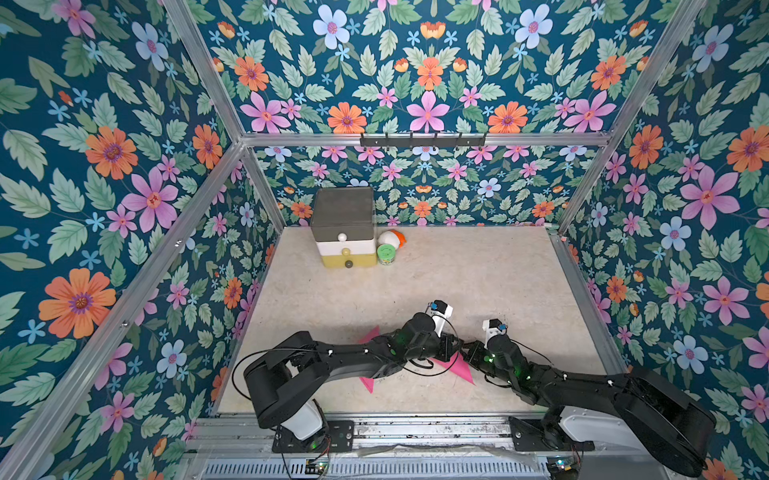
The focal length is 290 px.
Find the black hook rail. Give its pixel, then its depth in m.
(387, 142), 0.925 m
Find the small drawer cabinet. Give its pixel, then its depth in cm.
(343, 230), 93.2 cm
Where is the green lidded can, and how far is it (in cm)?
(386, 253), 107.0 cm
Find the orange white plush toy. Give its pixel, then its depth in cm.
(390, 236), 112.1 cm
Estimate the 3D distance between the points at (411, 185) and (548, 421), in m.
0.835
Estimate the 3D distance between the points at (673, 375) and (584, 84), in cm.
82.3
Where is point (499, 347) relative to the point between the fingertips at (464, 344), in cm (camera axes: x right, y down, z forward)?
5.5, -3.2, -12.6
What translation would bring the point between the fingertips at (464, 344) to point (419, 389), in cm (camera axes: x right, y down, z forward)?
-12.3, 13.4, 2.1
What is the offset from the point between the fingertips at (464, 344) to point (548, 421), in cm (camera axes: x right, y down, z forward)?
15.8, 12.6, -15.0
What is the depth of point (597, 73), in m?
0.814
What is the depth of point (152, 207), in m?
0.653
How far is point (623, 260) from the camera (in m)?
0.937
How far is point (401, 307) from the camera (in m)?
0.990
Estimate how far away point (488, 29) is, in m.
0.733
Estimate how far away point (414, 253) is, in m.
1.139
